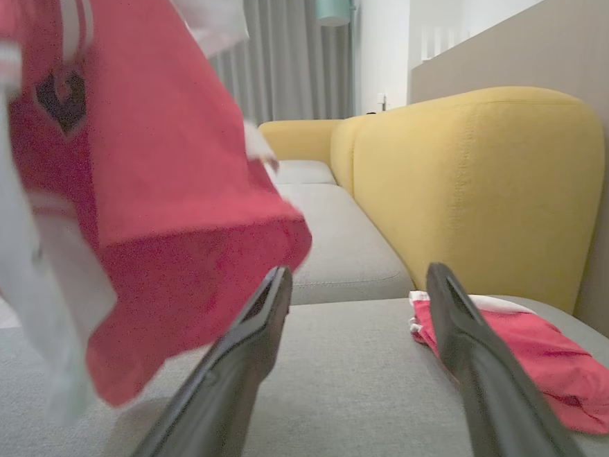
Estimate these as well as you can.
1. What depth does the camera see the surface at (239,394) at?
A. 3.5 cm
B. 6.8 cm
B. 6.8 cm
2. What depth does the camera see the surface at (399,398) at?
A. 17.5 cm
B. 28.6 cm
B. 28.6 cm
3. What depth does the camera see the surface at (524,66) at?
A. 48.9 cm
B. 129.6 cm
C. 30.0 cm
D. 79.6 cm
D. 79.6 cm
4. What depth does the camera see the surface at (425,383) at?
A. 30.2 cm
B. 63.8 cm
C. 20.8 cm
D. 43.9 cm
A. 30.2 cm
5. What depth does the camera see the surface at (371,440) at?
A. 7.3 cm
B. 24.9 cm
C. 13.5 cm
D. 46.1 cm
B. 24.9 cm
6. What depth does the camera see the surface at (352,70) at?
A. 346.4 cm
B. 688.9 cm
A. 346.4 cm
